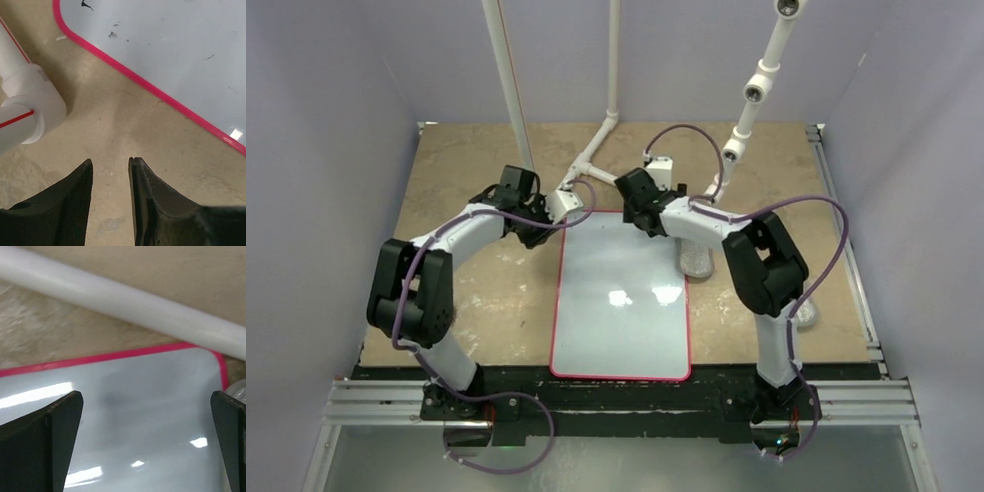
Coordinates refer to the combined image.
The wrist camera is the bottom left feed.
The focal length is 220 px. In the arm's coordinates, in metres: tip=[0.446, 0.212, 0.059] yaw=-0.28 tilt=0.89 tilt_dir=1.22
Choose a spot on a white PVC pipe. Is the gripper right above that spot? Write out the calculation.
White PVC pipe: at (132, 300)
Where the gripper would land: (142, 406)
Gap right in the image ≈ -0.009 m
Gap up in the image ≈ 0.080 m
Image right, in the arm's axes = (cos(yaw), sin(yaw)) = (cos(-0.28), sin(-0.28)) = (0.961, -0.276)
Image up, in the arm's axes = (-sin(yaw), cos(yaw)) = (0.276, 0.961)
Move = gap right * image right + gap up * image up = -0.009 * (0.961, -0.276) + 0.080 * (0.276, 0.961) = (0.013, 0.079) m
Target = tip + move = (0.446, 0.212) + (0.013, 0.079) = (0.459, 0.291) m
Length of the move = sqrt(0.013^2 + 0.079^2) = 0.080 m
Lined up (within 0.02 m)? 0.080 >= 0.02, so no
